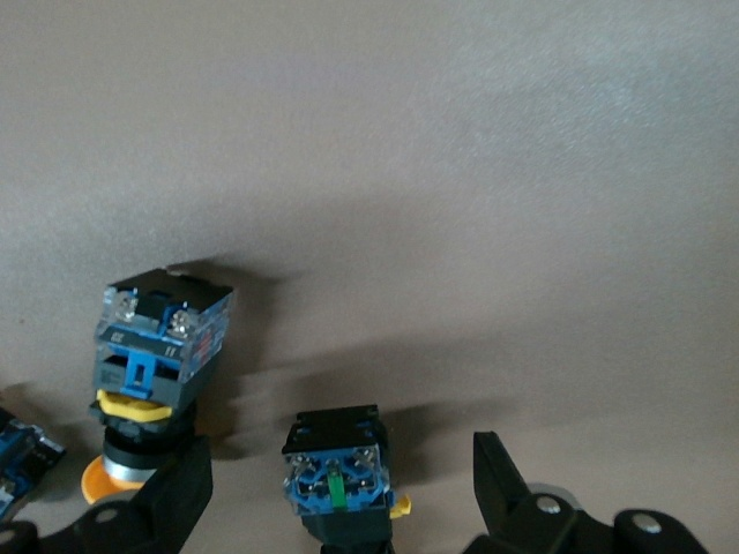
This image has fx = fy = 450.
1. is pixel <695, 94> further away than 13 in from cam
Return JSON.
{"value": false}
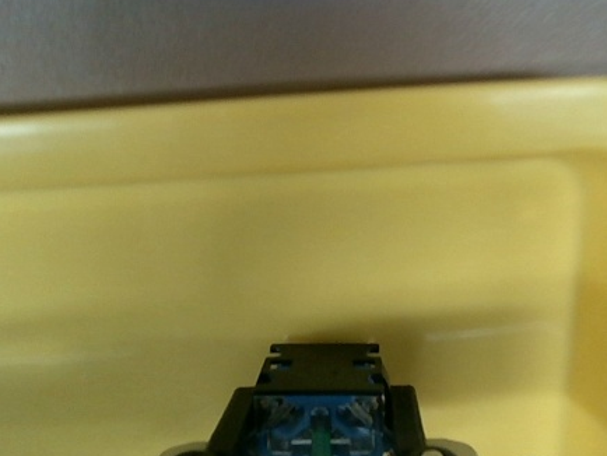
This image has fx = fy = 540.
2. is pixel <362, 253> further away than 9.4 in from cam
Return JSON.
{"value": false}
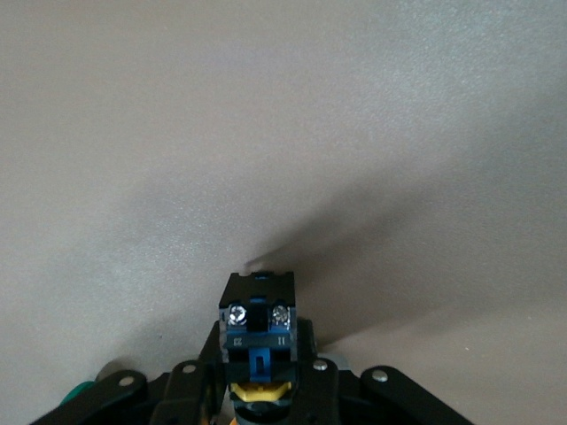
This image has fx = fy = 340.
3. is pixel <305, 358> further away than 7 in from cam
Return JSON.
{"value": false}
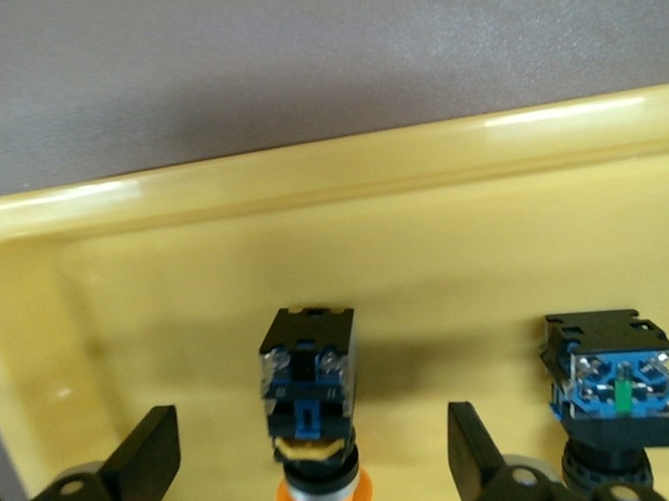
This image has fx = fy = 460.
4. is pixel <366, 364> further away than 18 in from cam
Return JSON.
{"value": false}
